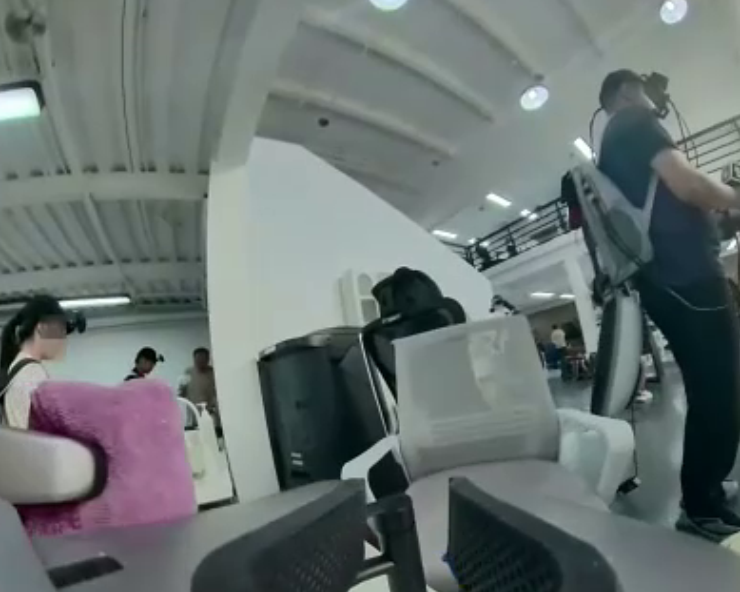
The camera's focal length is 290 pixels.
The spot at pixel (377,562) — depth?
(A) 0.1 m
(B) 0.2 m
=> (B) 0.2 m
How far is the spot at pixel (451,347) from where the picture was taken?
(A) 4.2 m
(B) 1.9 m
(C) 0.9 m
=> (C) 0.9 m
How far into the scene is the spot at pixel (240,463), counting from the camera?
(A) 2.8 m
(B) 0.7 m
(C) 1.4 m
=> (C) 1.4 m
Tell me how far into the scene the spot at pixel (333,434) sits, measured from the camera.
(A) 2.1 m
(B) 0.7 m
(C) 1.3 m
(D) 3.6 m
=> (C) 1.3 m
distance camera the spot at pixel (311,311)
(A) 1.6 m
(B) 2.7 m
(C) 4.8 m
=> (B) 2.7 m
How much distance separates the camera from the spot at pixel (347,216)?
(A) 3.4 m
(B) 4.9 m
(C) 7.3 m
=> (A) 3.4 m
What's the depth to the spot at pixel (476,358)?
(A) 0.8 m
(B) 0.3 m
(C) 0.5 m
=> (A) 0.8 m
